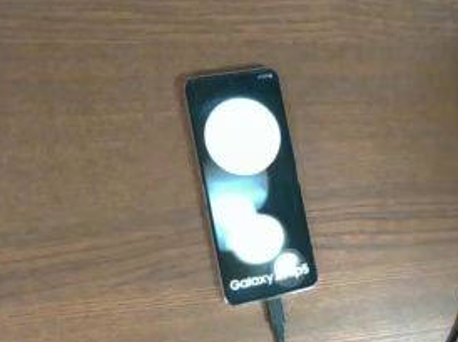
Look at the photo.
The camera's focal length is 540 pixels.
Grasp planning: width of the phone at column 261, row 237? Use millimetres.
70
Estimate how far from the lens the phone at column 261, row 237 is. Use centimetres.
39.4
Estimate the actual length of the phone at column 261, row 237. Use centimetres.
16.7
